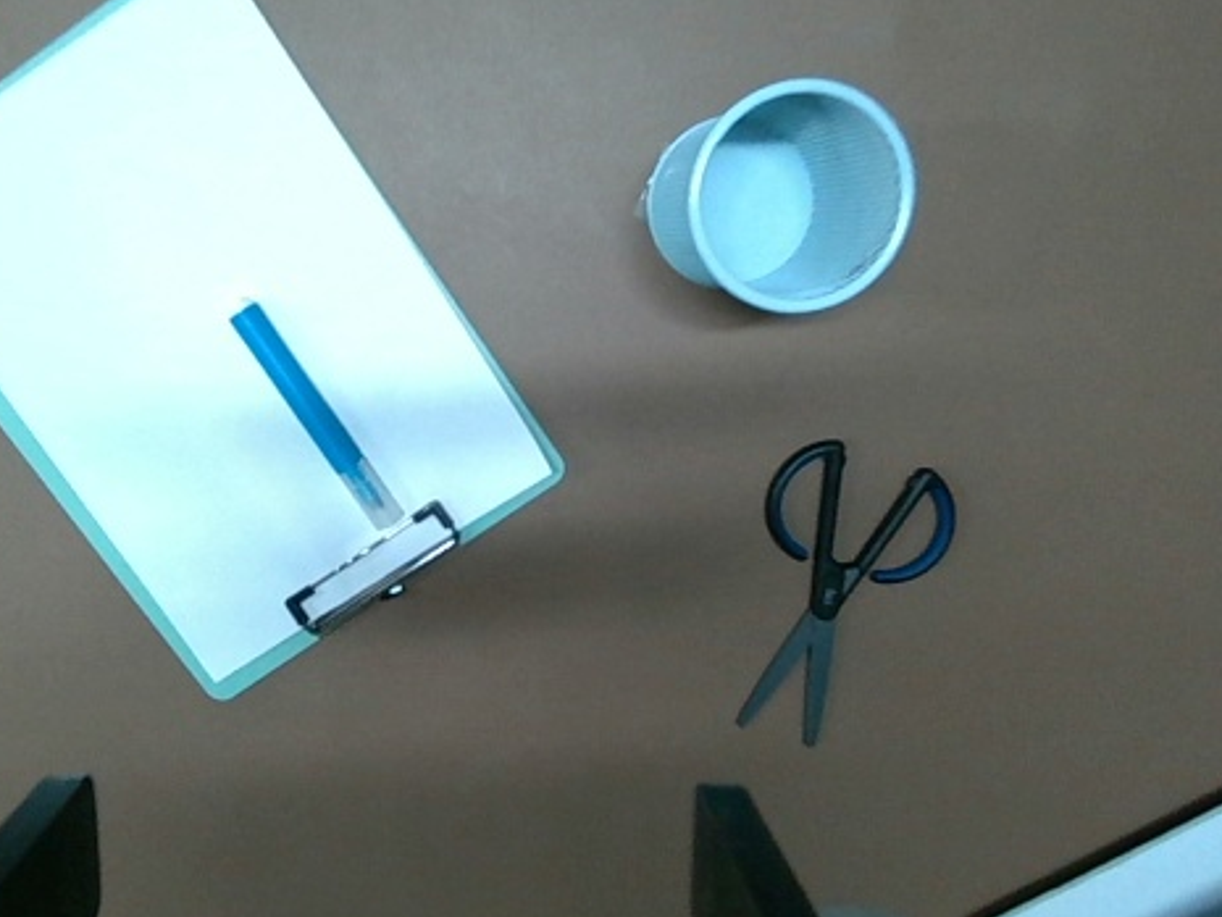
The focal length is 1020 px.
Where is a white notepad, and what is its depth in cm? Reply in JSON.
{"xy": [158, 179], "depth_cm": 48.7}
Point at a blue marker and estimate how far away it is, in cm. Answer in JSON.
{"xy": [311, 408], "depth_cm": 49.5}
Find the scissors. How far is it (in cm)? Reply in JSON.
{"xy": [837, 579], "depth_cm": 52.4}
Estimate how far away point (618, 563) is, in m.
0.526
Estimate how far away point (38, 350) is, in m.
0.501
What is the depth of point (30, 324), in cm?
49.9
